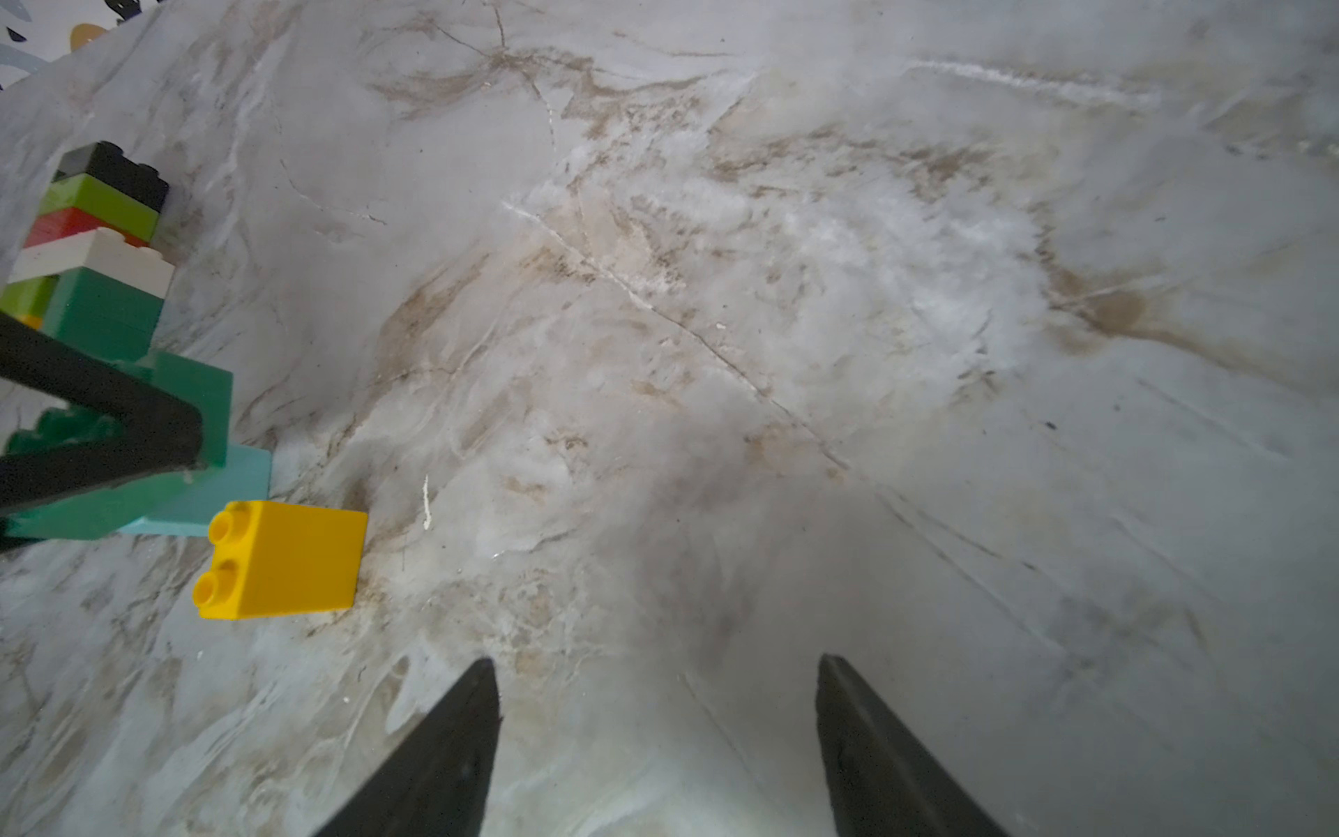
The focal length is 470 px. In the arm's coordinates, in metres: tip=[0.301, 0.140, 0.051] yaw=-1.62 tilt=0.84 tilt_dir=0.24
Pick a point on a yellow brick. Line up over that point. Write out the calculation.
Yellow brick: at (286, 550)
Going straight down, the gripper lands at: (704, 658)
Gap right in the image ≈ -0.124 m
Gap up in the image ≈ 0.027 m
Image right, in the arm's axes = (cos(yaw), sin(yaw)) = (cos(-1.62), sin(-1.62)) = (-0.049, -0.999)
Image up, in the arm's axes = (-sin(yaw), cos(yaw)) = (0.999, -0.049)
Move = gap right × image right + gap up × image up = -0.124 × (-0.049, -0.999) + 0.027 × (0.999, -0.049) = (0.033, 0.123) m
Goal = tip + move = (0.301, 0.140) + (0.033, 0.123) = (0.334, 0.263) m
Length of the move = √(0.033² + 0.123²) = 0.127 m
Lined up already (within 0.02 m)? 0.127 ≥ 0.02, so no
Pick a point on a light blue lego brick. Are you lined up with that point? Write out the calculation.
Light blue lego brick: at (239, 480)
Going straight down, the gripper lands at: (704, 658)
Gap right in the image ≈ -0.176 m
Gap up in the image ≈ 0.052 m
Image right, in the arm's axes = (cos(yaw), sin(yaw)) = (cos(-1.62), sin(-1.62)) = (-0.049, -0.999)
Image up, in the arm's axes = (-sin(yaw), cos(yaw)) = (0.999, -0.049)
Move = gap right × image right + gap up × image up = -0.176 × (-0.049, -0.999) + 0.052 × (0.999, -0.049) = (0.061, 0.173) m
Goal = tip + move = (0.301, 0.140) + (0.061, 0.173) = (0.362, 0.313) m
Length of the move = √(0.061² + 0.173²) = 0.183 m
Lined up (within 0.02 m)? 0.183 ≥ 0.02, so no
